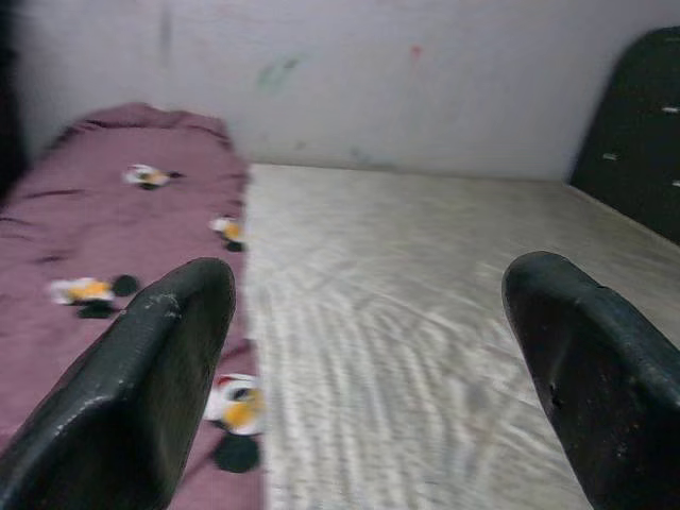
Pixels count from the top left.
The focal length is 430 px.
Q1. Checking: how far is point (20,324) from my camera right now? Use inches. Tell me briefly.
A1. Looks like 22.7 in.

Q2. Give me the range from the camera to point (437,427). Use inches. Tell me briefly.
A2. Maybe 21.7 in.

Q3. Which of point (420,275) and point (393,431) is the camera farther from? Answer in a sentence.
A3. Point (420,275) lies farther out.

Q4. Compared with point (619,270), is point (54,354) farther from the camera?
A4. no

